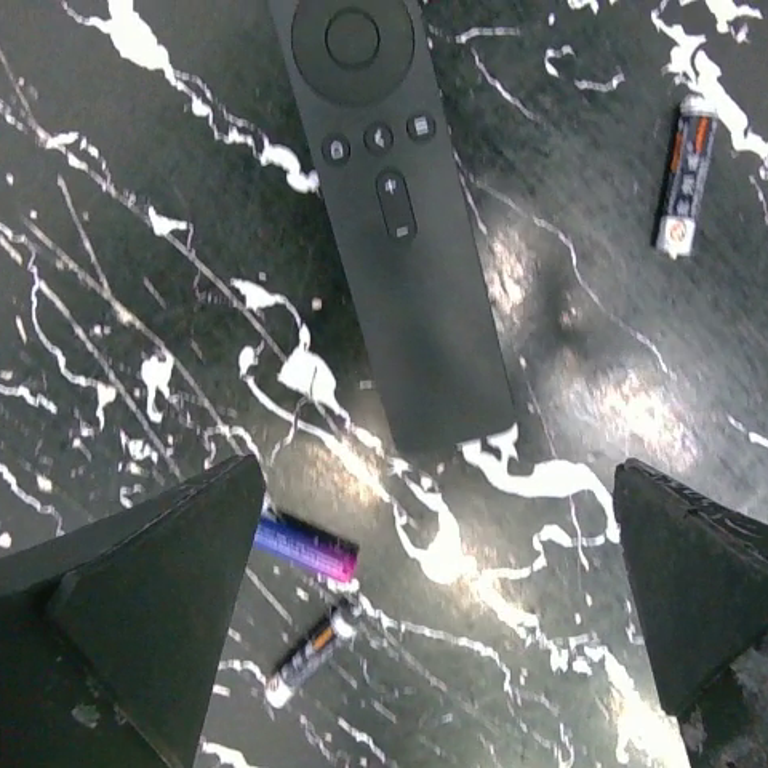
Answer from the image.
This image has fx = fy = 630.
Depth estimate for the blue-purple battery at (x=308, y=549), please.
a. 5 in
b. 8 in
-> b.
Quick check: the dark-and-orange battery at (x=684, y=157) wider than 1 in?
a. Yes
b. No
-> b.
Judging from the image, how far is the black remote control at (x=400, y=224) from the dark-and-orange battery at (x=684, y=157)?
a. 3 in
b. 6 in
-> a.
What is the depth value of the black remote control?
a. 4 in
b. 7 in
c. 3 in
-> b.
